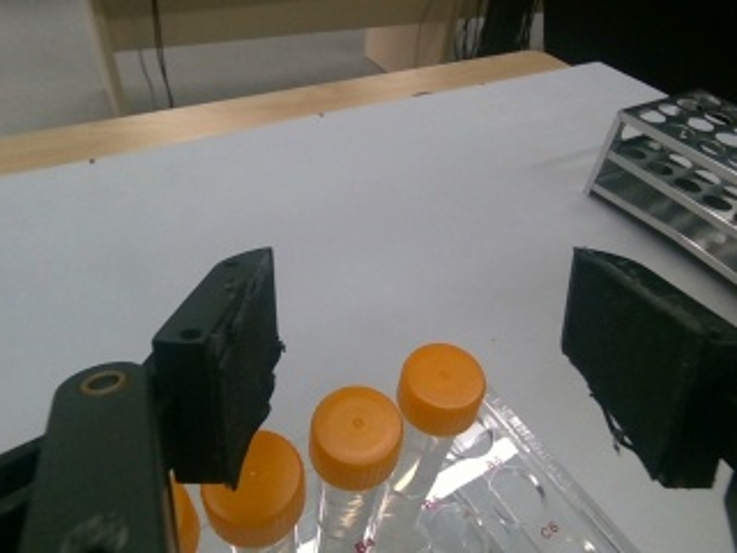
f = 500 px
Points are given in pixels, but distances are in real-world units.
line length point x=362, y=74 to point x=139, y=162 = 1938 mm.
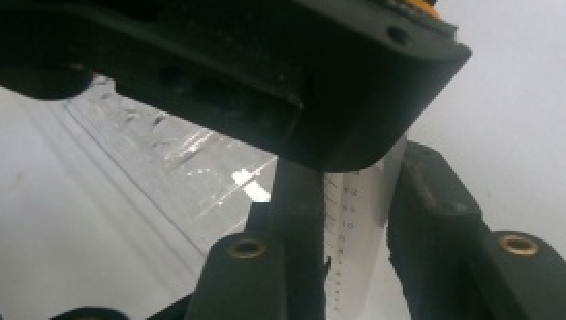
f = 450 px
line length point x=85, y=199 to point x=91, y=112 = 65 mm.
